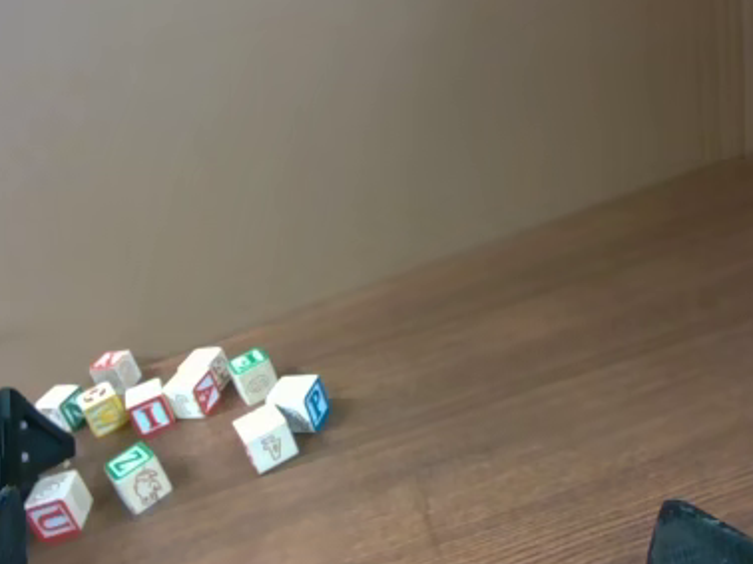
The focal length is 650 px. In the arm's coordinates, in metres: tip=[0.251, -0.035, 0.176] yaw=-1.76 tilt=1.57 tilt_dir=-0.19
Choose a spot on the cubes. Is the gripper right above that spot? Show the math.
Cubes: at (186, 387)
Going straight down, the gripper lands: below the image
Offset right in the image ≈ -0.176 m
Offset up in the image ≈ 0.359 m
Image right, in the arm's axes = (cos(yaw), sin(yaw)) = (cos(-1.76), sin(-1.76)) = (-0.188, -0.982)
Image up, in the arm's axes = (-sin(yaw), cos(yaw)) = (0.982, -0.188)
Move = offset right × image right + offset up × image up = -0.176 × (-0.188, -0.982) + 0.359 × (0.982, -0.188) = (0.386, 0.105) m
Goal = tip + move = (0.251, -0.035) + (0.386, 0.105) = (0.637, 0.070) m
Length of the move = √(0.386² + 0.105²) = 0.400 m
Lined up (within 0.02 m)? 0.400 ≥ 0.02, so no
